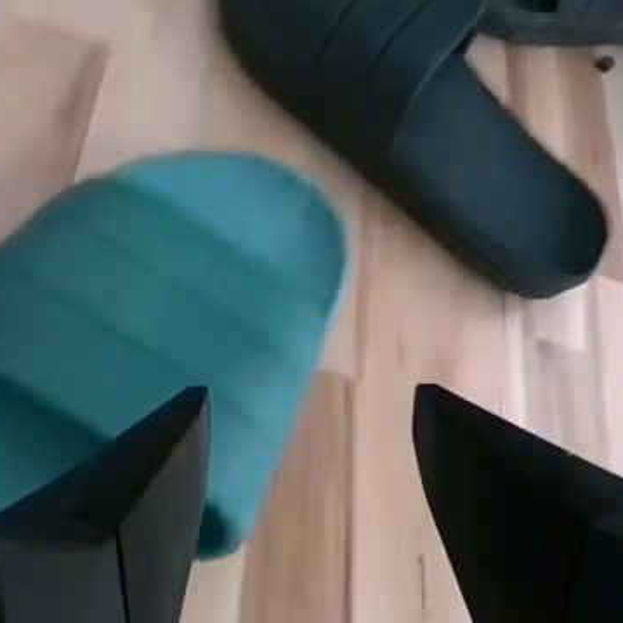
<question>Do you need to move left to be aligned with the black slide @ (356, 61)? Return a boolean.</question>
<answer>False</answer>
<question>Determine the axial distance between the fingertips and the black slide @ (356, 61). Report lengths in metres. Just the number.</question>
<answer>0.162</answer>
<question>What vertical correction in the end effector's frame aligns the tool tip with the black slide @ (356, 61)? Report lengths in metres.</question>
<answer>0.072 up</answer>
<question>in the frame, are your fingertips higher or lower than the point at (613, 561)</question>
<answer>Higher</answer>
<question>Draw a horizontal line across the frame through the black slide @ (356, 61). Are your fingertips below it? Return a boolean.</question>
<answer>True</answer>
